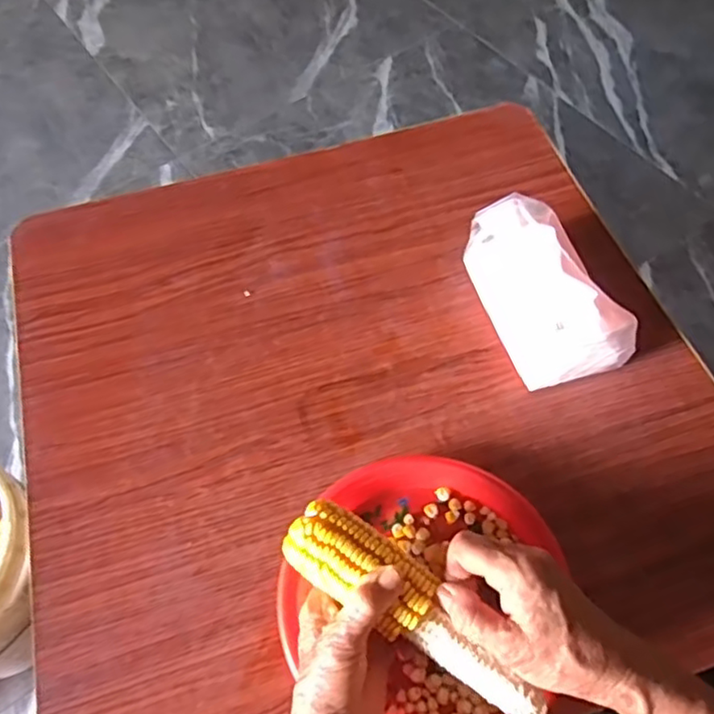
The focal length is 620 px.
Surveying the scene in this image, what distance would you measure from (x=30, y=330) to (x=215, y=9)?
149.5 centimetres

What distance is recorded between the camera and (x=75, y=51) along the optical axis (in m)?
1.646

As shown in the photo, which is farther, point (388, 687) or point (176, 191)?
point (176, 191)

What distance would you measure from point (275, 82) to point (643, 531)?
1.425 metres

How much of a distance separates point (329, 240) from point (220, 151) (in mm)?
902

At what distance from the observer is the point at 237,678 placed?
1.449 feet

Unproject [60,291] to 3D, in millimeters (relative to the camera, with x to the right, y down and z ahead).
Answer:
(-292, -65, 615)

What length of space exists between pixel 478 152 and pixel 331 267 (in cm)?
23.9

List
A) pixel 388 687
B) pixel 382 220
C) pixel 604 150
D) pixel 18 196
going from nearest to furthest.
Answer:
pixel 388 687 → pixel 382 220 → pixel 18 196 → pixel 604 150

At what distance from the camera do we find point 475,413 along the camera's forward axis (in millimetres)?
548

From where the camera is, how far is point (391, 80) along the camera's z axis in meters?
1.604

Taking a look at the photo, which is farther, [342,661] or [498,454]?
[498,454]

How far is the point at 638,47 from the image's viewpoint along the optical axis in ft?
6.010

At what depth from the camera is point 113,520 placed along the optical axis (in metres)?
0.498

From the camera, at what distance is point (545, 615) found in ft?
1.154

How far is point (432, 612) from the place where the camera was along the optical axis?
1.276 ft

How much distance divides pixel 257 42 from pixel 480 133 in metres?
1.167

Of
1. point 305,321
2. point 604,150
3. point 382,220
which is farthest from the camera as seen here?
point 604,150

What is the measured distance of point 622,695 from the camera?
34.2cm

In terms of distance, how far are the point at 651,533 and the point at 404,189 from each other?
419mm

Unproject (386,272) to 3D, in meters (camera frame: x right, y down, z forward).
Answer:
(0.030, -0.085, 0.629)

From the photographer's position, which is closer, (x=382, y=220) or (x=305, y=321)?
(x=305, y=321)

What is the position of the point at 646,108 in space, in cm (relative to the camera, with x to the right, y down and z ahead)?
(74.8, -64.2, 161.4)
